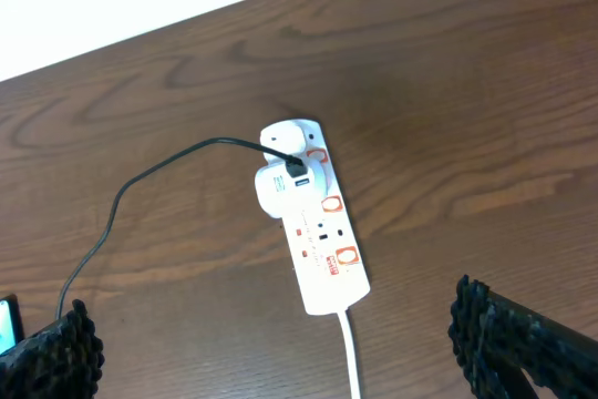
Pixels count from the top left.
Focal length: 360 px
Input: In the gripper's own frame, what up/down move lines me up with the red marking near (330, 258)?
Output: down 12.7 centimeters
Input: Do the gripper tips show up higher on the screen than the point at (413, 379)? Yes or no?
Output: yes
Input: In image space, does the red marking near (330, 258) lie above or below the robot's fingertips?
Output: above
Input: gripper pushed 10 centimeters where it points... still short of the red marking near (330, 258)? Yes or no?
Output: yes
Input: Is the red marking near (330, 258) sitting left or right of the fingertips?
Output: right
